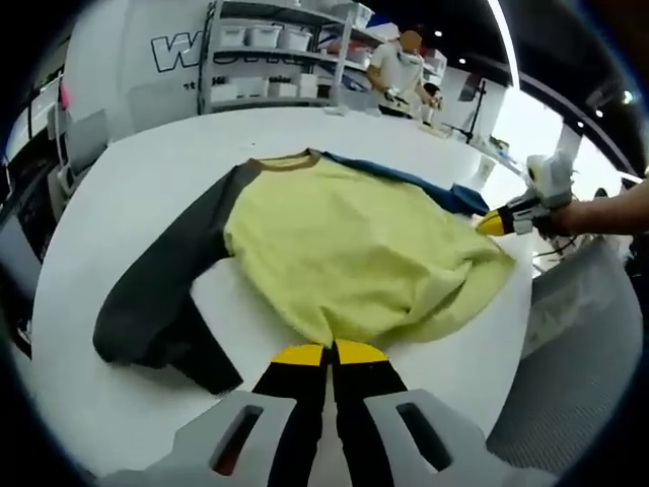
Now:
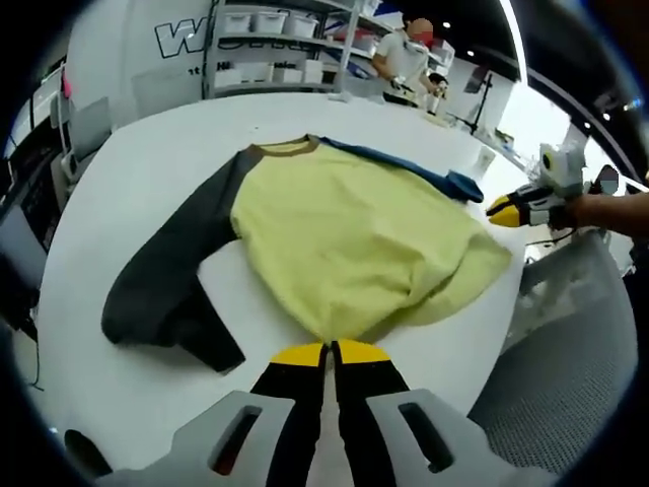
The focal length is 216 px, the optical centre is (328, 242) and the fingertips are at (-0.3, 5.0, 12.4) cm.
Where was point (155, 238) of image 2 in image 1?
[146, 256]
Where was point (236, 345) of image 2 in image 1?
[233, 366]
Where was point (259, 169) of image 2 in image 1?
[256, 185]
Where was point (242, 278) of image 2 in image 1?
[236, 296]
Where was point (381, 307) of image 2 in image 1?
[382, 325]
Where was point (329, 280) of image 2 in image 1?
[328, 297]
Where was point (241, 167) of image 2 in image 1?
[238, 182]
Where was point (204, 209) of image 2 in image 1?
[197, 225]
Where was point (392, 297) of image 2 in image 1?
[392, 315]
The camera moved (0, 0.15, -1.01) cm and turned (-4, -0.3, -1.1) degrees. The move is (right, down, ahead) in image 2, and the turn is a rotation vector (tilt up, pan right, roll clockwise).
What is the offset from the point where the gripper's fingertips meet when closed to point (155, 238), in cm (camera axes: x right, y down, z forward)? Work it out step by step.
Same point in image 1: (146, 256)
Lens distortion: too large to triangulate
Depth by eye ≈ 16.9 cm
Right of the camera ≈ -17.8 cm
Down from the camera ≈ -0.4 cm
From the fingertips = (right, down, depth) − fingertips = (-17.8, -0.4, 16.9) − (-0.3, 5.0, 12.4) = (-17.5, -5.4, 4.5) cm
Is that point where the fingertips would close? no
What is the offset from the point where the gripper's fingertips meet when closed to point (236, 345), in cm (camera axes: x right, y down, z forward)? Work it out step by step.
Same point in image 1: (233, 366)
Lens distortion: too large to triangulate
Depth by eye ≈ 13.1 cm
Right of the camera ≈ -6.5 cm
Down from the camera ≈ 7.4 cm
From the fingertips = (right, down, depth) − fingertips = (-6.5, 7.4, 13.1) − (-0.3, 5.0, 12.4) = (-6.2, 2.4, 0.7) cm
Is that point where the fingertips would close? no
